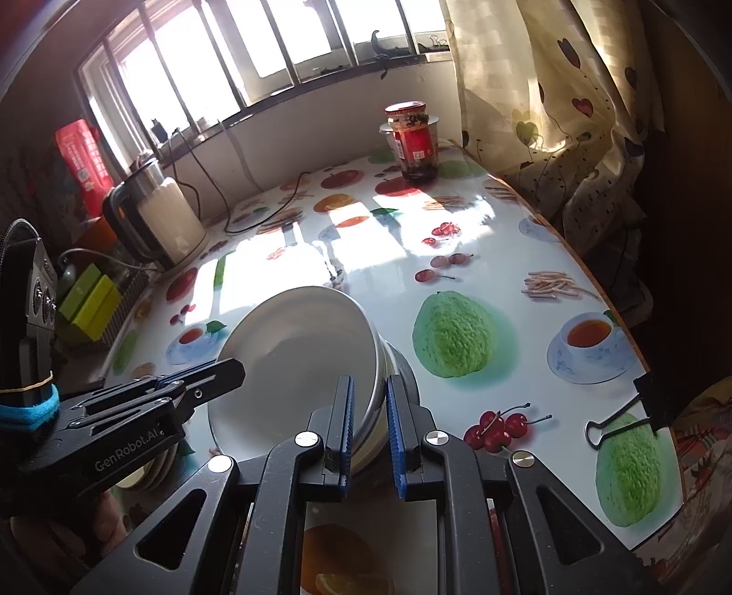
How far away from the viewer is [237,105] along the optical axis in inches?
19.35

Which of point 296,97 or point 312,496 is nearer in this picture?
point 312,496

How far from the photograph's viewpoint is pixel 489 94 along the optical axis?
1.281 feet

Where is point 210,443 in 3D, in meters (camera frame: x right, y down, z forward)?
(-0.156, 0.132, 0.228)

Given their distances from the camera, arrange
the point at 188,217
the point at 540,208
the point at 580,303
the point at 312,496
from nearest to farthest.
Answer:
1. the point at 312,496
2. the point at 580,303
3. the point at 540,208
4. the point at 188,217

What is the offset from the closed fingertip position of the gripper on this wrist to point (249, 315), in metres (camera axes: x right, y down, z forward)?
(-0.077, -0.034, 0.043)

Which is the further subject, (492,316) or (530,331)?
(492,316)

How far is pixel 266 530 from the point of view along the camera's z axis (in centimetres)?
4.3

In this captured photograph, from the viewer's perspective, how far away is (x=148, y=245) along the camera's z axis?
429mm

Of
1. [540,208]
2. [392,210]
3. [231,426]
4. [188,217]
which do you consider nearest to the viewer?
[231,426]

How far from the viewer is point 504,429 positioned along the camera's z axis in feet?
0.56

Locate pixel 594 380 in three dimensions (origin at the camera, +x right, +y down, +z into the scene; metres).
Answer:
(0.183, 0.056, 0.164)

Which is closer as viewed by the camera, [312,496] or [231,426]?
[312,496]

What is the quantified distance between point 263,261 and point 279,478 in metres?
0.39

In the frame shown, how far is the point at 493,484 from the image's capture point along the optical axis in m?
0.06

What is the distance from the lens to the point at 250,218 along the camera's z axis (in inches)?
21.51

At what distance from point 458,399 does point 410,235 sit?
217mm

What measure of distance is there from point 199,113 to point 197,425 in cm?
71.0

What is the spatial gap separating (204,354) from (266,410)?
20.7cm

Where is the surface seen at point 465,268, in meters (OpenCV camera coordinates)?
(0.104, -0.044, 0.280)

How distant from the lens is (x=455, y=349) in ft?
0.74

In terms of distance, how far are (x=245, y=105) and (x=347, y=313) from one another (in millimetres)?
661

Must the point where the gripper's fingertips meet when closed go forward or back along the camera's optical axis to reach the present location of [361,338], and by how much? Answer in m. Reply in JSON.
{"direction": "forward", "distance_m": 0.021}

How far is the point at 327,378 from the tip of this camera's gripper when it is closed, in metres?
0.04

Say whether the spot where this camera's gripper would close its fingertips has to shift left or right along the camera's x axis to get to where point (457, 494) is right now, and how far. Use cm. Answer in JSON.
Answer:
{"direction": "right", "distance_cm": 2.1}

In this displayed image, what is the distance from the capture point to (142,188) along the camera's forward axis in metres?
0.38

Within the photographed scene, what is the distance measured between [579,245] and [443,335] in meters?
0.43
